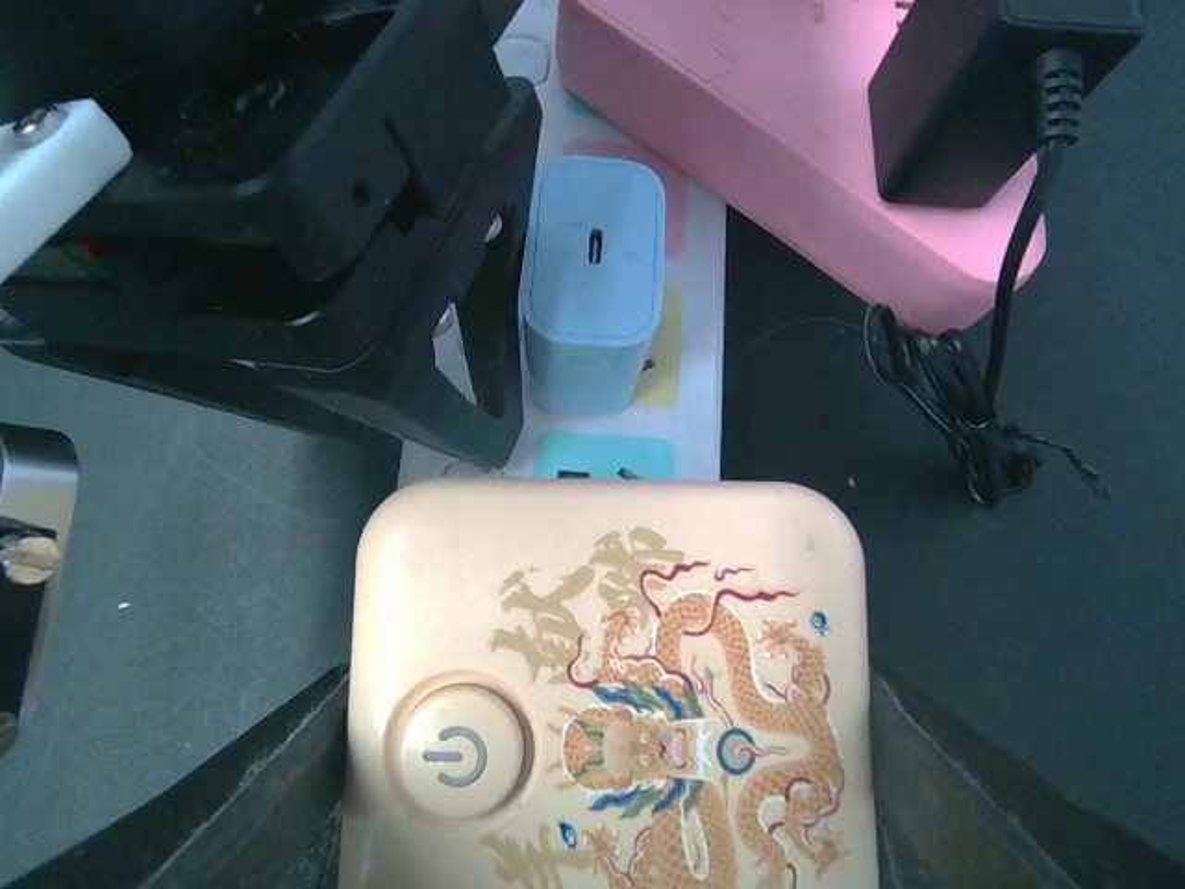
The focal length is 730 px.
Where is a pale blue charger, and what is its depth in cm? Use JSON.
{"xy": [593, 278], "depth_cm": 14.6}
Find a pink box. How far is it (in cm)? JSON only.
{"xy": [780, 149], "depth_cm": 17.0}
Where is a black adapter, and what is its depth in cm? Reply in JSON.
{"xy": [1000, 75], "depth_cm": 12.7}
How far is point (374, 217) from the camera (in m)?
0.087
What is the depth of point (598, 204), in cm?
15.0
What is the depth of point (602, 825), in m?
0.079
